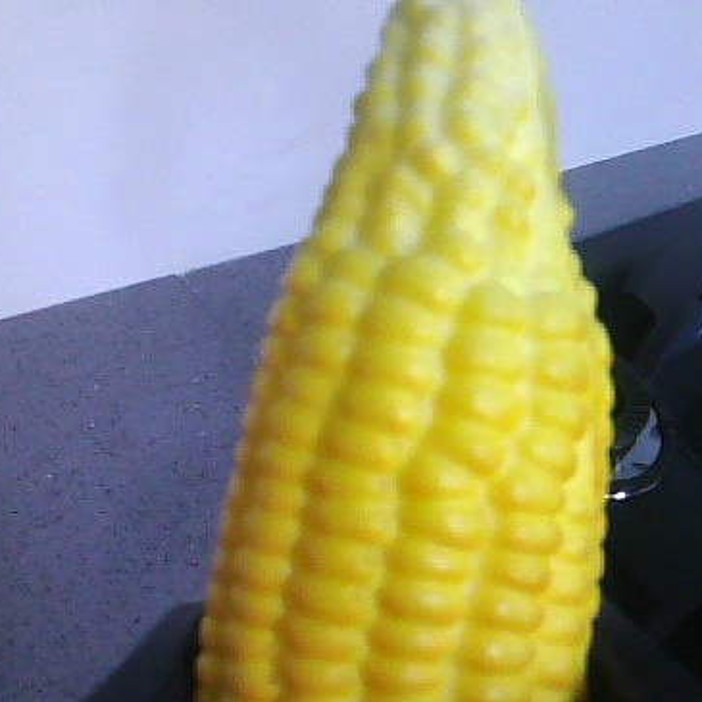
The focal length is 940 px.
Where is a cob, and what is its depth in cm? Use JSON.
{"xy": [404, 591], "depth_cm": 8.7}
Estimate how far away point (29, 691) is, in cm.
49.9
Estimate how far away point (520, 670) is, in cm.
9.2
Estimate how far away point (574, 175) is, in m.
1.033
